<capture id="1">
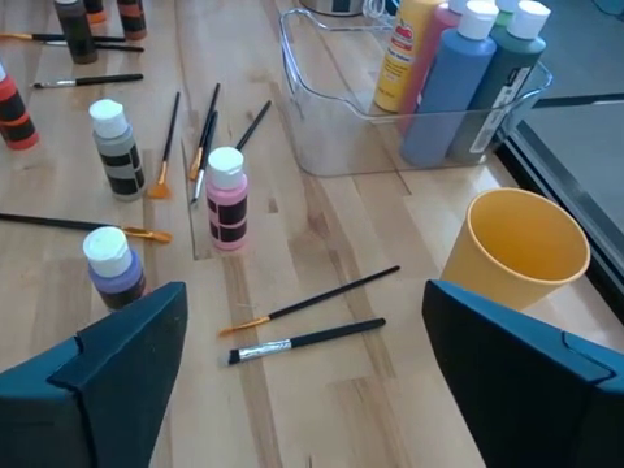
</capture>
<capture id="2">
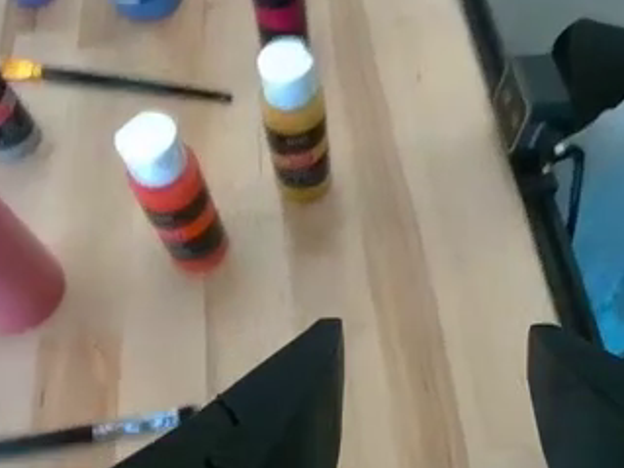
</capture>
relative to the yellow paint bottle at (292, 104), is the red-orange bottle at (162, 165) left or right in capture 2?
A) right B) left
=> B)
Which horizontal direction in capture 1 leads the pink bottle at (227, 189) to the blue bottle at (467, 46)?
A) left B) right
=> B)
